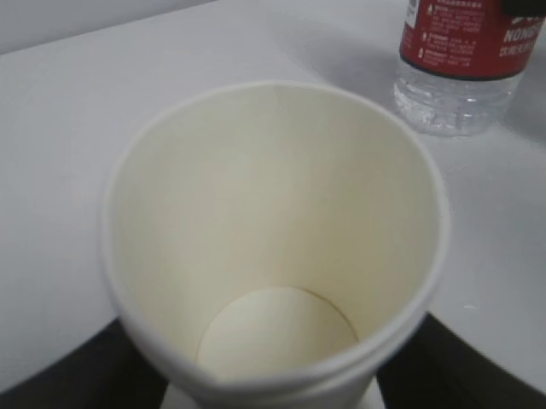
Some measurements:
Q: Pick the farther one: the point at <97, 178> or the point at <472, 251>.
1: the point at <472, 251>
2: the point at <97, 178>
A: 2
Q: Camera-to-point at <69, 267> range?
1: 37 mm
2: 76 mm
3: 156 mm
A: 3
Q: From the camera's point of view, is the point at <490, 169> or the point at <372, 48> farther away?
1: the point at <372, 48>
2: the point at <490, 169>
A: 1
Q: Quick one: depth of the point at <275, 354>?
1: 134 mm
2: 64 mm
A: 1
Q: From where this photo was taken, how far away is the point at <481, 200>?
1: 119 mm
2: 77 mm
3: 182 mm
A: 3
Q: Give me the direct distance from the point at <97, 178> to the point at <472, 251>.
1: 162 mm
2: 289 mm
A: 1
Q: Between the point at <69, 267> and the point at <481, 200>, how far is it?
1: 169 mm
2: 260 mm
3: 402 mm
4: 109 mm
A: 1
